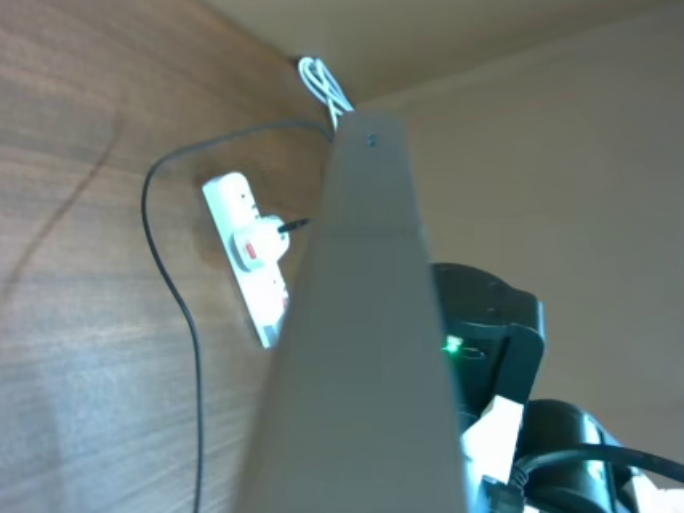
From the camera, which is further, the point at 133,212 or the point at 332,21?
the point at 332,21

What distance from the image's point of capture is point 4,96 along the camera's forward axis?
39.2 cm

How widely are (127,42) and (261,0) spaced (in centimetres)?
21.6

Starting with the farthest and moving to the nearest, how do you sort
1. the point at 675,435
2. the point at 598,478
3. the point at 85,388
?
the point at 675,435, the point at 85,388, the point at 598,478

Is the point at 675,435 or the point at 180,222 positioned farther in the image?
the point at 675,435

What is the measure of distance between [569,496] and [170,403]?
1.163 feet

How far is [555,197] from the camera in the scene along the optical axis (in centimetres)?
85.3

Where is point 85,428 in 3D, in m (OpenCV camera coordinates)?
(-0.191, 0.129, 0.397)

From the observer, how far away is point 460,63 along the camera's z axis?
0.890 meters

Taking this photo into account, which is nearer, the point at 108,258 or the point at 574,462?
the point at 574,462

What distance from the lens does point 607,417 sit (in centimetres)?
83.0

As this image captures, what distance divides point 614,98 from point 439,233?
1.184 ft

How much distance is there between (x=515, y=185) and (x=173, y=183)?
58.5 centimetres

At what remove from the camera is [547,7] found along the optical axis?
0.774 metres

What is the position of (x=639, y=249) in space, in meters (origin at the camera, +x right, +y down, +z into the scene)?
(0.477, -0.012, 0.800)

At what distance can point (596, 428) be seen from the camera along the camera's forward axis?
0.278 meters

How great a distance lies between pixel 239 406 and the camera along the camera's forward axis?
55.7 centimetres

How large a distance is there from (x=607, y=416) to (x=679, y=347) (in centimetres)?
16.0

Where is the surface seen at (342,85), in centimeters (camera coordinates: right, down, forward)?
(0.1, -31.0, 94.6)

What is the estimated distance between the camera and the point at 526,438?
0.874ft

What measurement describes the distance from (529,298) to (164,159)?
0.403 meters

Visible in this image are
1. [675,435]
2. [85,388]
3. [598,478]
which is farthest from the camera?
[675,435]

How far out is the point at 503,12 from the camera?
774 millimetres
